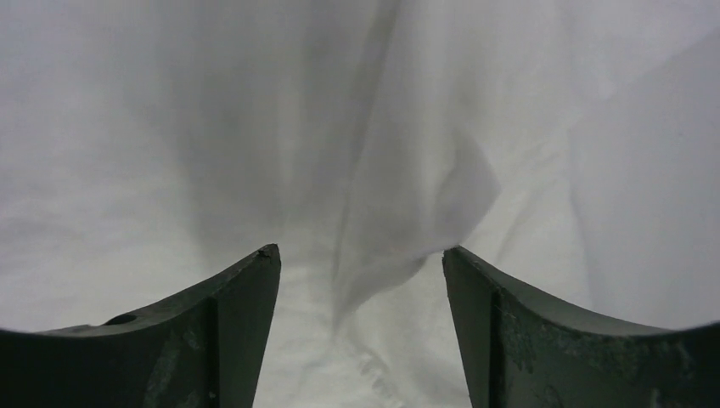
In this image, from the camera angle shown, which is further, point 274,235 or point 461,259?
point 274,235

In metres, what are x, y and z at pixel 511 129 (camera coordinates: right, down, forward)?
(0.067, -0.035, 0.161)

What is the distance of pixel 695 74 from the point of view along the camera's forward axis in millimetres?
161

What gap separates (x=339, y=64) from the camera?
14.5cm

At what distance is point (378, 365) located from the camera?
0.20 meters

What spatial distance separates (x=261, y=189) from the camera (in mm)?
159

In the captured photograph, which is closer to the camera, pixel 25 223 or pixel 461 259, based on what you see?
pixel 461 259

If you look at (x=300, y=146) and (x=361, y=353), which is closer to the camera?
(x=300, y=146)

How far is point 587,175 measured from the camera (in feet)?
0.57

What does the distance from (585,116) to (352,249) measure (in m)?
0.12

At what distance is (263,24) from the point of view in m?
0.14

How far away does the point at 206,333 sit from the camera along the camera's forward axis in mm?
81

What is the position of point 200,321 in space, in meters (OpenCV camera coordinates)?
(-0.035, 0.025, 0.078)

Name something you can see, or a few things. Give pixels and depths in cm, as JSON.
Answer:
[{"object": "white t-shirt", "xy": [407, 212], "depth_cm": 16.8}]

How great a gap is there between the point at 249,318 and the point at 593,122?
16.8cm

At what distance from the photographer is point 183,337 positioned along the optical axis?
0.233 ft

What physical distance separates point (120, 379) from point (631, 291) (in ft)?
0.79

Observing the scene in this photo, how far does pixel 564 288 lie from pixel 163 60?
0.717 feet
